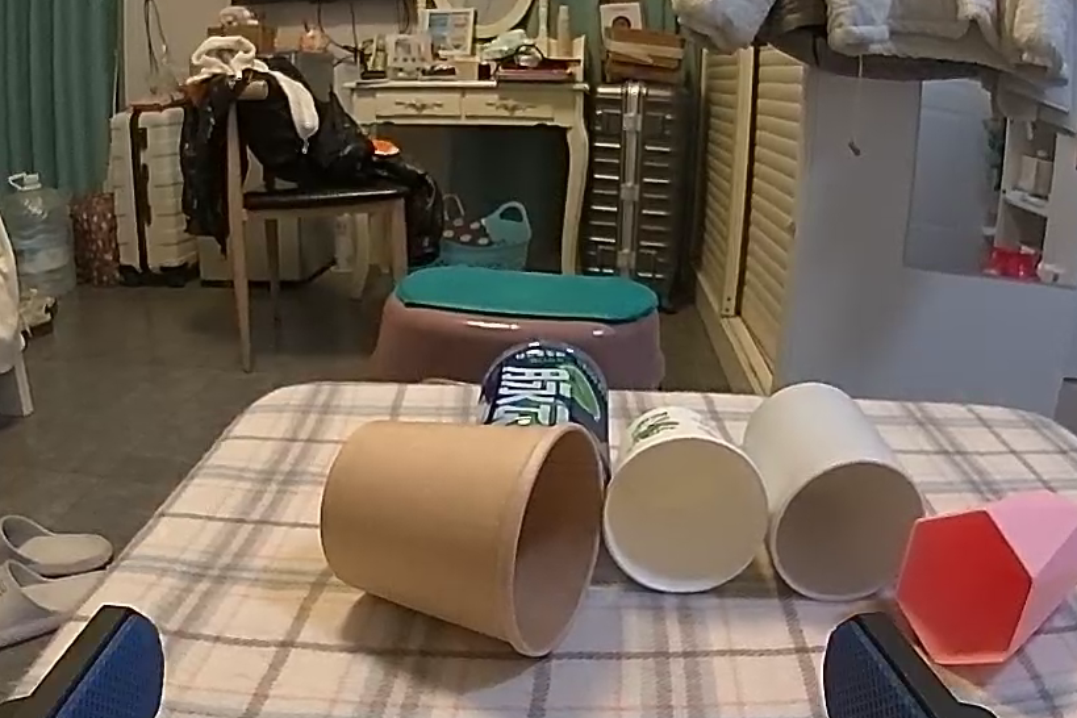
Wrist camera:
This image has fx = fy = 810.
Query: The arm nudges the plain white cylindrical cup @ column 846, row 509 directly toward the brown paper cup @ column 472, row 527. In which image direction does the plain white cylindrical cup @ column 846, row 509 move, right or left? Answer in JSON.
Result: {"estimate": "left"}
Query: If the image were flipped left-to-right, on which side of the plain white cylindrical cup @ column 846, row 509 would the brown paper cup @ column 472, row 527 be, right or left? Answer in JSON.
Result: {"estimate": "right"}
